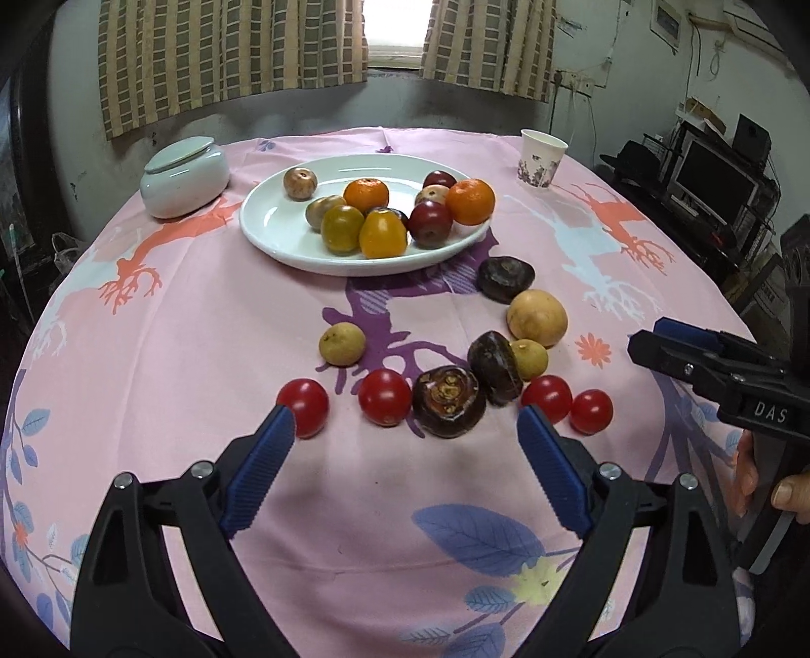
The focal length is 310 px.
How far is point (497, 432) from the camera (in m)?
0.169
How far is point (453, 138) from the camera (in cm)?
52.4
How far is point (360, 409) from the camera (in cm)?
17.5
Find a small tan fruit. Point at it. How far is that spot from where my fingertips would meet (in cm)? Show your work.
Where the fingertips would meet: pixel (404, 402), depth ≈ 13.1 cm
Small tan fruit: pixel (341, 345), depth ≈ 18.1 cm
Forward = object depth − fingertip depth = 18.1 − 13.1 = 5.0 cm
Right of the fingertips ≈ -3.7 cm
Down from the fingertips ≈ -2.0 cm
Total distance = √(forward² + right² + down²) = √(5.0² + (-3.7)² + (-2.0)²) = 6.5 cm
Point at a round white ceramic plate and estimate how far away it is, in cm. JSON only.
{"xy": [274, 222], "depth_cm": 28.8}
